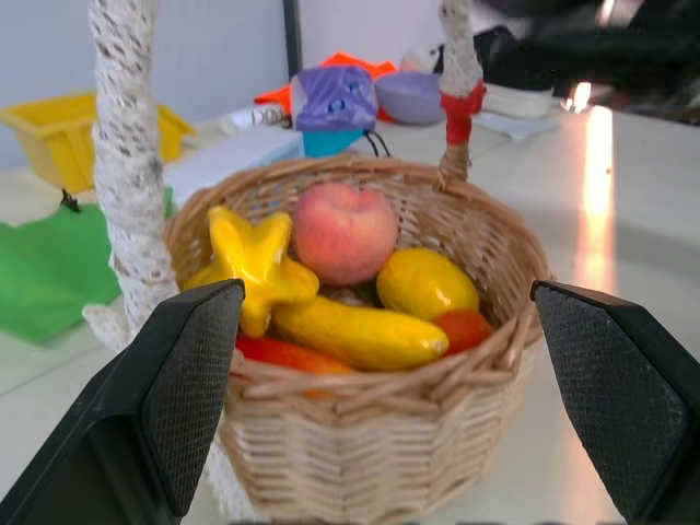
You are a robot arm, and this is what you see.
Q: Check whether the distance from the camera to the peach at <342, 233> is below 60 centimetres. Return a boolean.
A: True
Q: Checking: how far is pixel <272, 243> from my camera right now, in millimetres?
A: That's 214 millimetres.
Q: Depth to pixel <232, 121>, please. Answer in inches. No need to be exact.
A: Roughly 24 inches.
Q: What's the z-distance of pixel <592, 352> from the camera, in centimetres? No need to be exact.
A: About 8 centimetres.
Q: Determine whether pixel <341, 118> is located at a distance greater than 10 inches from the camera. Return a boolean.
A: True
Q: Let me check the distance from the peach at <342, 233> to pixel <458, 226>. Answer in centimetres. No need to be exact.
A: About 8 centimetres.
